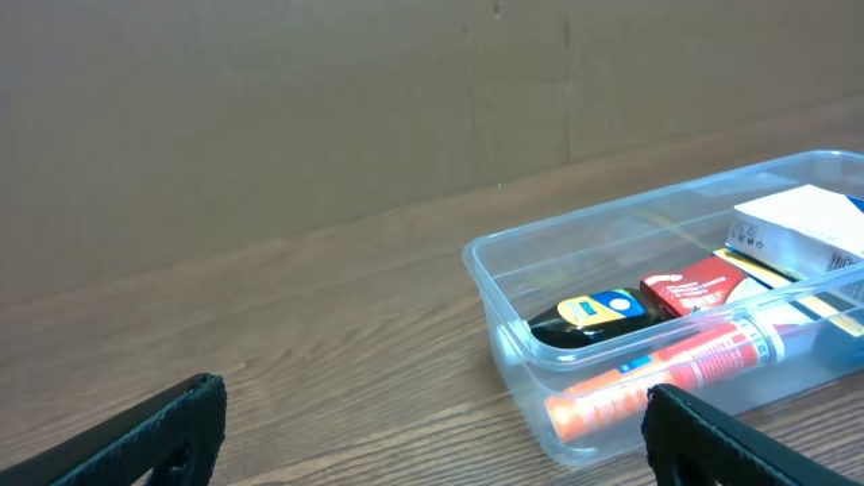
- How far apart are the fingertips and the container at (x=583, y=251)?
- approx. 0.264 m
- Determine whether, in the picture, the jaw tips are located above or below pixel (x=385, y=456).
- above
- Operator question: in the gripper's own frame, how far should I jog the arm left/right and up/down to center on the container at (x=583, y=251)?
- 0.114 m to the right, 0.078 m down
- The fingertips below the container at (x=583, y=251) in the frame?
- yes
